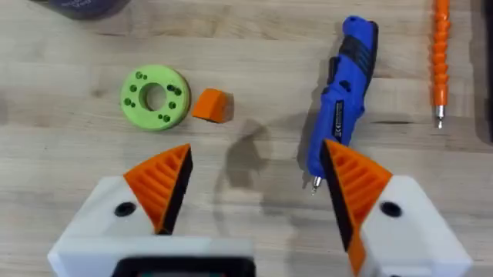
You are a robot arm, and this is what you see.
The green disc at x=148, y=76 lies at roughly 37.3 cm from the camera.
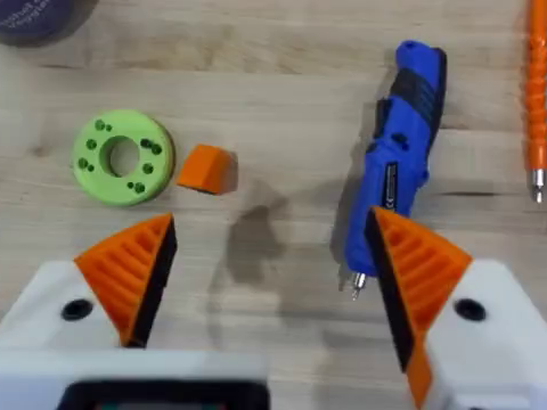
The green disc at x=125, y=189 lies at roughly 37.6 cm from the camera.
